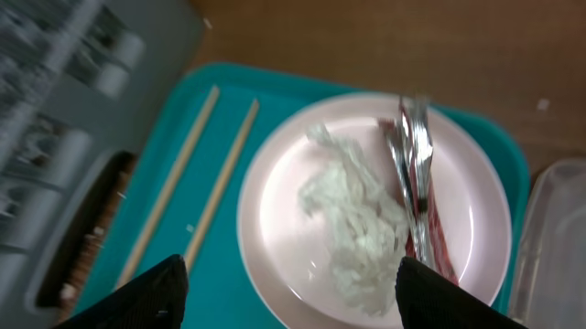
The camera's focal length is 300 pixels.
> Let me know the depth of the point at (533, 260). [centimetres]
19.1
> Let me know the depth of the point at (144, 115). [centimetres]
29.6
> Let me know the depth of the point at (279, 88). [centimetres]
27.3
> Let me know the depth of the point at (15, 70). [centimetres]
19.6
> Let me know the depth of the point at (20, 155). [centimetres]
21.1
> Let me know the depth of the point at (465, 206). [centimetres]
21.0
